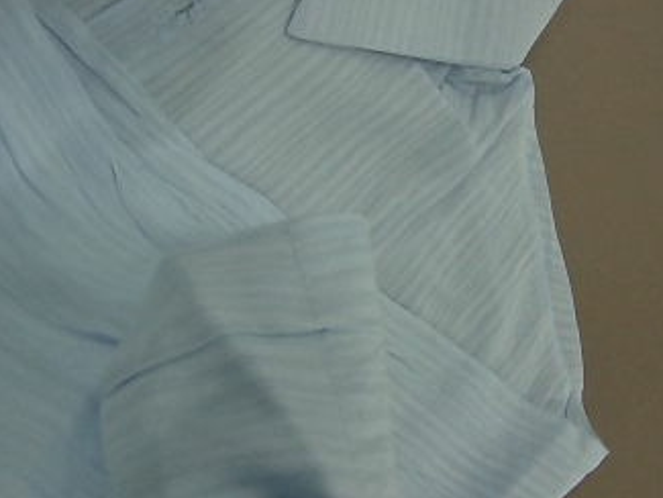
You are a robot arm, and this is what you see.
Tell me the distance between the surface at <249, 25> and the surface at <462, 386>.
(A) 13 inches
(B) 3 inches
(C) 7 inches

C

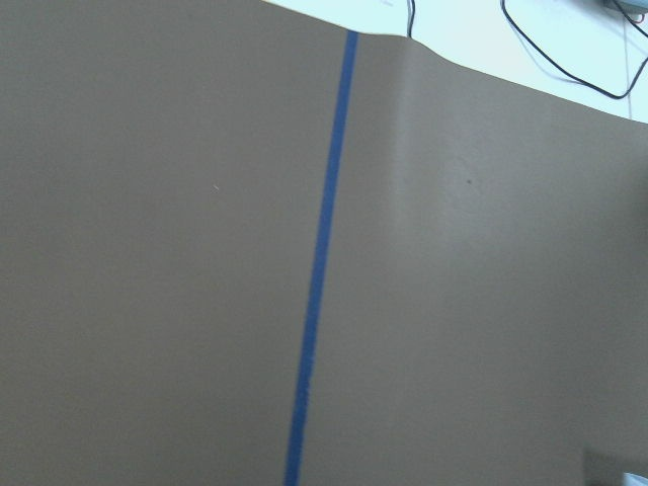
Tell me the distance between the surface at <250, 339> and the surface at <37, 221>.
(A) 6 inches
(B) 3 inches

A

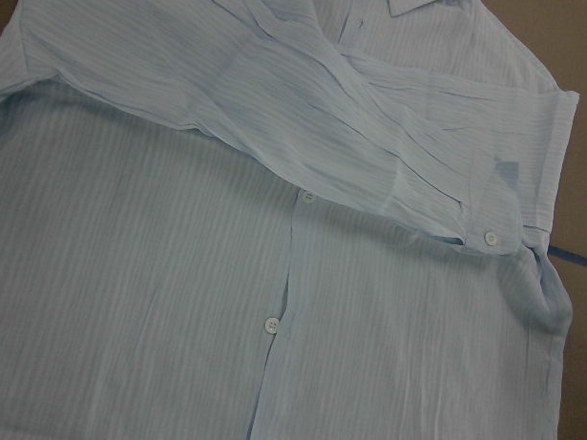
Tell me the distance between the surface at <303, 118> and the surface at <544, 351>.
(A) 13 inches
(B) 7 inches

A

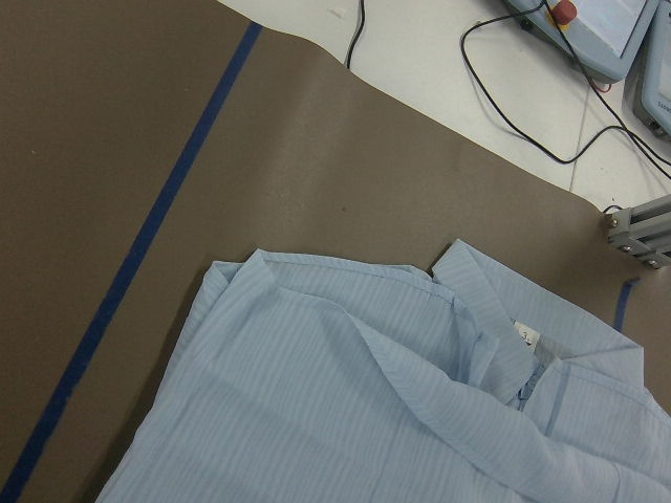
Tell me the distance between the surface at <401, 309> and the surface at <258, 205>. Measure in inches. A rough figure will do.

5 inches

